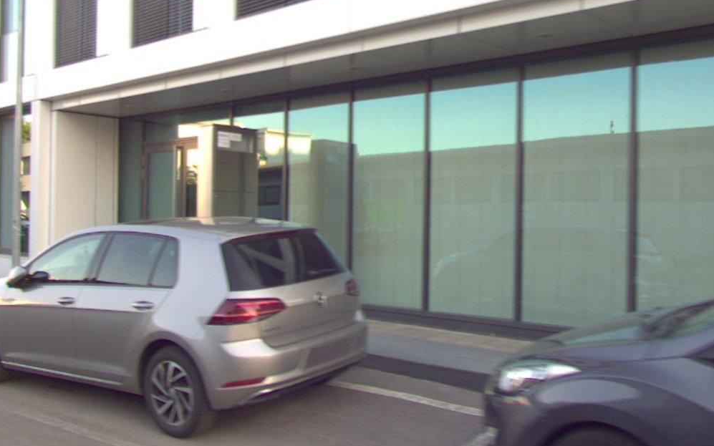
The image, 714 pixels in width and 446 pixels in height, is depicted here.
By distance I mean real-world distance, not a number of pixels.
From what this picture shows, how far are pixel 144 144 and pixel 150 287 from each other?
895 cm

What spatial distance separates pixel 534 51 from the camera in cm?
818

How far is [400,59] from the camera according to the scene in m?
8.61

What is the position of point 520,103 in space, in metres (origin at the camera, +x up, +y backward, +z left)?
(1.34, -8.27, -1.89)

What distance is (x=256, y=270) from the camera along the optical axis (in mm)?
5066

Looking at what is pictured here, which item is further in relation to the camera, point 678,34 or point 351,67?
point 351,67

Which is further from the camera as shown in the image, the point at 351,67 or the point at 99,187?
the point at 99,187

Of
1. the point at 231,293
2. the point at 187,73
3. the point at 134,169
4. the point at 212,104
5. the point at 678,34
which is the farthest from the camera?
the point at 134,169

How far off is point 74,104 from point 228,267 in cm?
912

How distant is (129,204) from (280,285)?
33.2 feet

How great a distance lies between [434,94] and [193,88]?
3.92m

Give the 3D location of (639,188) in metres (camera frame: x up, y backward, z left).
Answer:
(0.35, -7.45, -2.94)

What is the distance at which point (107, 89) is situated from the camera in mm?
11966

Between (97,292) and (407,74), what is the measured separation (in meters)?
5.34

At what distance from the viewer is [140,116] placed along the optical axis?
1351 centimetres

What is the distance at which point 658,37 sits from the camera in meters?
7.29

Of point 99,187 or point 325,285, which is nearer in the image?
point 325,285

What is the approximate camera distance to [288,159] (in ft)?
35.6

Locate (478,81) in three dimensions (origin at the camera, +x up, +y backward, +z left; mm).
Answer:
(1909, -9957, -1703)

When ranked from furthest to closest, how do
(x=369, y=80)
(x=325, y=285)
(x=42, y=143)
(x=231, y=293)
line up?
(x=42, y=143) → (x=369, y=80) → (x=325, y=285) → (x=231, y=293)

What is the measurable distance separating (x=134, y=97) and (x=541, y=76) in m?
6.59

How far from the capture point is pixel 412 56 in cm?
856

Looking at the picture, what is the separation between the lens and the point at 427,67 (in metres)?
9.08
